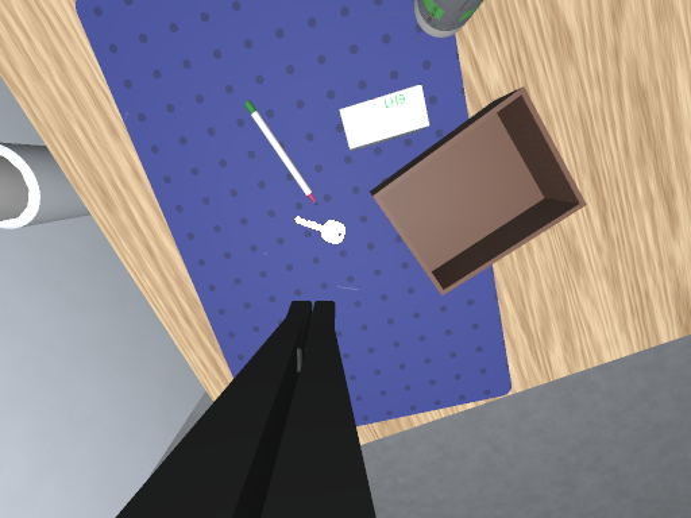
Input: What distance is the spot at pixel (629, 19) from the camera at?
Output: around 30.1 cm
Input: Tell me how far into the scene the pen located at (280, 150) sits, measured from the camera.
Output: around 33.1 cm
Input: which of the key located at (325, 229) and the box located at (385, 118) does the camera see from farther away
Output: the key
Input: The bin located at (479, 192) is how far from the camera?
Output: around 34.3 cm
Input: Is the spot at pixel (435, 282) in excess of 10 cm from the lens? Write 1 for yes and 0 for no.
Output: 1
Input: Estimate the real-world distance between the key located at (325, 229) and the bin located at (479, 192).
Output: around 17.0 cm
